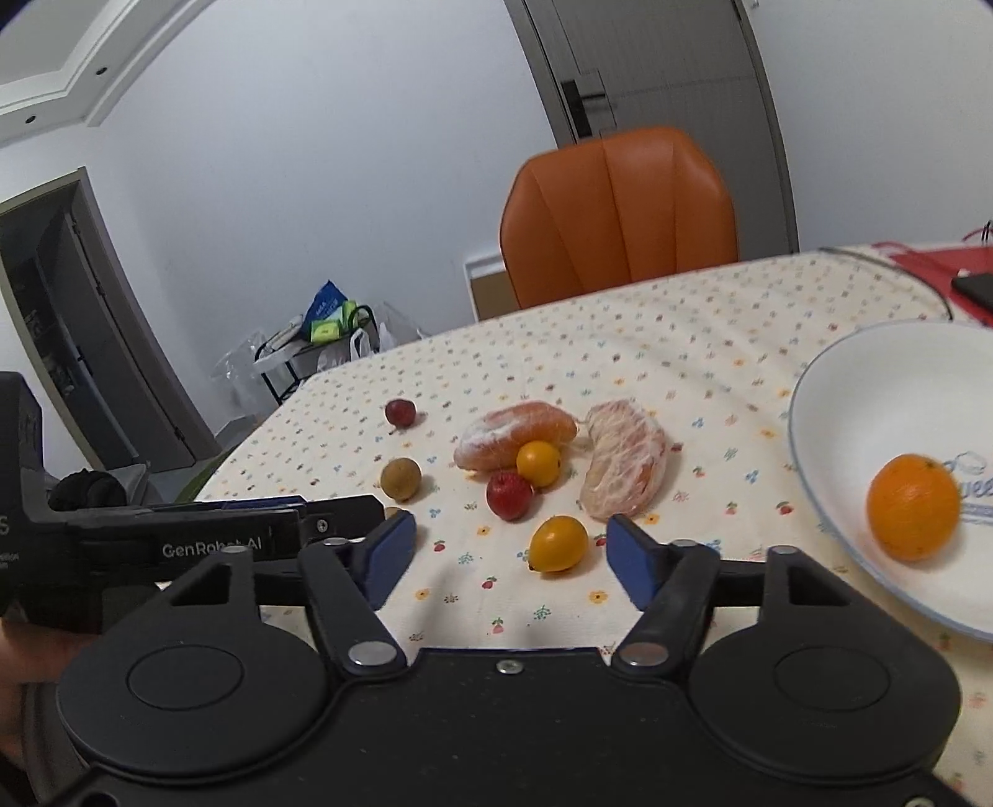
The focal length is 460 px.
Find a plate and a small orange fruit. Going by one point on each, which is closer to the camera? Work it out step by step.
Plate: pixel (901, 388), depth ≈ 18.9 cm
Small orange fruit: pixel (539, 460), depth ≈ 24.9 cm
Depths: 18.9 < 24.9
Closer to the camera: plate
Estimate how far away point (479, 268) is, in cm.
182.8
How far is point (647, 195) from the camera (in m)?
0.83
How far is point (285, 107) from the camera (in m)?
1.55
